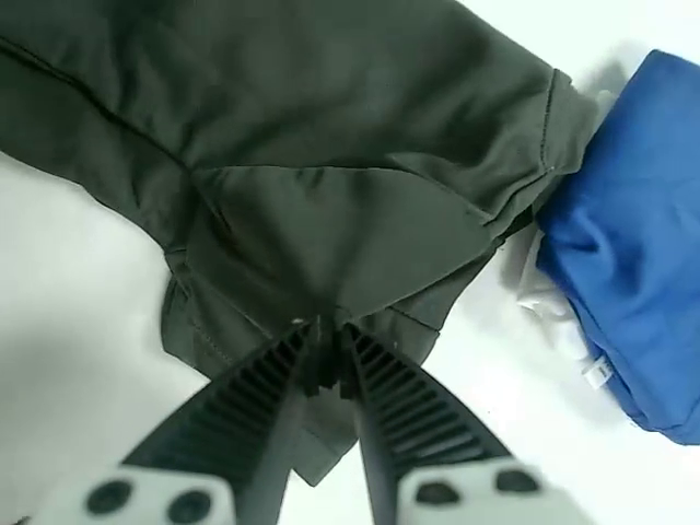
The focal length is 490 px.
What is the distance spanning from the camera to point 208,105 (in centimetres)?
21.2

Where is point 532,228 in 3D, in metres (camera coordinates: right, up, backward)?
(0.088, 0.018, -0.253)

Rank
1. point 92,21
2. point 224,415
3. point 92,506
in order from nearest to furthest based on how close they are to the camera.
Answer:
1. point 92,506
2. point 224,415
3. point 92,21

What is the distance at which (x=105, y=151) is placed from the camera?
8.23 inches

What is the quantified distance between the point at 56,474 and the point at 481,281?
8.51 inches

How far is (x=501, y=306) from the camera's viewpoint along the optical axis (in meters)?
0.25

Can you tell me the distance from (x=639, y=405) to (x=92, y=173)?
0.889 feet

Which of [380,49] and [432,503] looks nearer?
[432,503]

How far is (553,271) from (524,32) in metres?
0.12

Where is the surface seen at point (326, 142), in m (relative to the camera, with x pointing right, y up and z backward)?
(-0.015, 0.053, -0.217)

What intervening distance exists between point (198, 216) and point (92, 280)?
57mm

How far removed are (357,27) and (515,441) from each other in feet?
0.71

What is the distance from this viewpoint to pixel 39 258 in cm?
21.4

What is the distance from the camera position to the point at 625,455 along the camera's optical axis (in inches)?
10.61

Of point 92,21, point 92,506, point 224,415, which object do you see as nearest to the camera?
point 92,506

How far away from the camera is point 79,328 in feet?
0.71

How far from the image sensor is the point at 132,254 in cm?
22.0

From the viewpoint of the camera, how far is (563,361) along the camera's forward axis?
0.26 m

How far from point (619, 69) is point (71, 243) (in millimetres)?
279

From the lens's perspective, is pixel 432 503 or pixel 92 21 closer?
pixel 432 503

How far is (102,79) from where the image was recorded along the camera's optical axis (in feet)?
0.67

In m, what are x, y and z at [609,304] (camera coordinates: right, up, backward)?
(0.104, -0.017, -0.207)

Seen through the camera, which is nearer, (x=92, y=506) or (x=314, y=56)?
(x=92, y=506)
